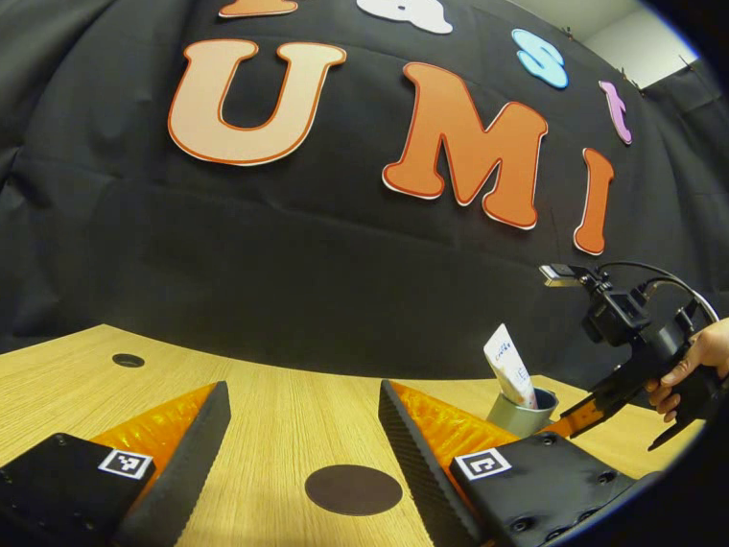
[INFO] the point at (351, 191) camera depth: 19.7 in
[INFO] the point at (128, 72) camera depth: 13.7 in
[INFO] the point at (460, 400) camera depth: 21.9 in
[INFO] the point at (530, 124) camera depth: 21.3 in
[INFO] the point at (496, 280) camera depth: 23.8 in
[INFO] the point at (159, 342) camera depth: 19.5 in
